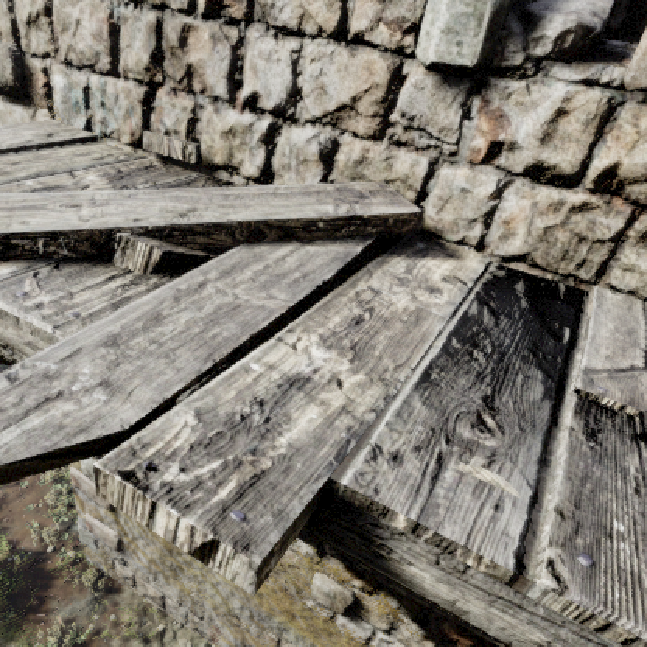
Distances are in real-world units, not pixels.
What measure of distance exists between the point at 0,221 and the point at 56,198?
0.34m

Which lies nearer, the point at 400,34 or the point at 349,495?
the point at 349,495

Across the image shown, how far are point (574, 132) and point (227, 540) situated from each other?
245 centimetres

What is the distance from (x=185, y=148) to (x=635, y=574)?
3337 mm

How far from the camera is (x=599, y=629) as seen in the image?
41.8 inches

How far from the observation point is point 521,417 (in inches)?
65.0

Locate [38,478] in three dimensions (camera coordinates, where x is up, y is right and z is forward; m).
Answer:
(-2.90, -5.35, 8.56)

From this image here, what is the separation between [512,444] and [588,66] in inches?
74.0

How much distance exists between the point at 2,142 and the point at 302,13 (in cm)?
210

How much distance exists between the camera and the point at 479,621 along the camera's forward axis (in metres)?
1.19

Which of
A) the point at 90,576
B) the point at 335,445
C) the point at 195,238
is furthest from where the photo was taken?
the point at 90,576

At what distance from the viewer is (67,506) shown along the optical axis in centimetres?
807

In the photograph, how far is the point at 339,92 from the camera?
9.72ft

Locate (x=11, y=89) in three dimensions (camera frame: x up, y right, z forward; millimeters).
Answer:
(1801, -2448, 3960)

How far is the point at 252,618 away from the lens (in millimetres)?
5525

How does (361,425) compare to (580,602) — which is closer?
(580,602)

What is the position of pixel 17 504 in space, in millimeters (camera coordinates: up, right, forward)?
(-3180, -5376, 7944)

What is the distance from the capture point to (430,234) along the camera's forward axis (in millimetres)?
3012

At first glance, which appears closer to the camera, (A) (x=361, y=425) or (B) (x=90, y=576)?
(A) (x=361, y=425)

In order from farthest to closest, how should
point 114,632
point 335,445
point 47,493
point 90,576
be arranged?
point 47,493
point 90,576
point 114,632
point 335,445

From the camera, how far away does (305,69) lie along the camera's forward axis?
9.84 ft

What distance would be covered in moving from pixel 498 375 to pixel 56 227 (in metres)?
1.83

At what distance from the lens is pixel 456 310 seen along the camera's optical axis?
2.28 m
